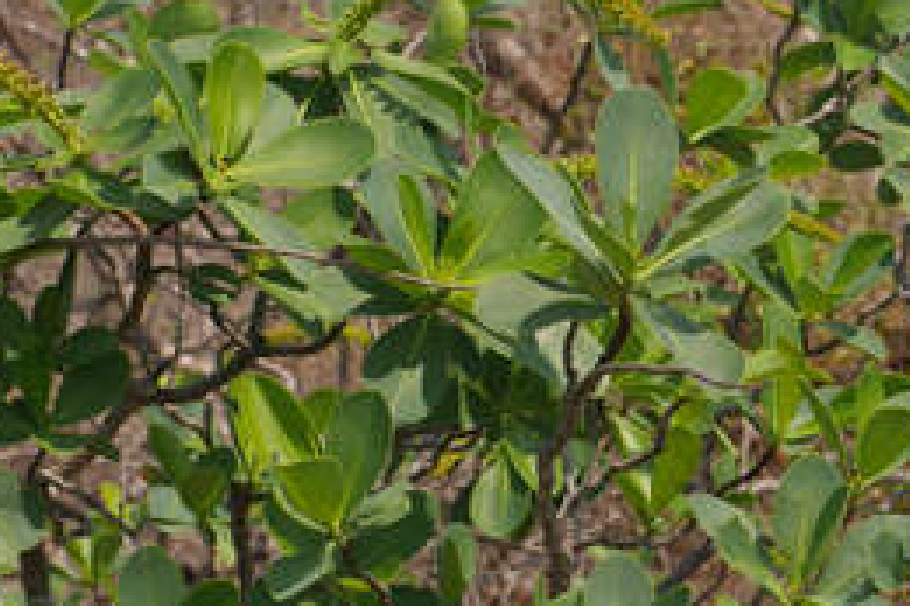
How long is the green leaf seen at (635, 159) in reality?
Answer: About 6.7 cm.
Am I right that the green leaf seen at (635, 159) is wider than 5.6 cm?
Answer: no
Along the viewing direction, how far away is the green leaf seen at (635, 159)?
Answer: It's about 91.6 cm away.
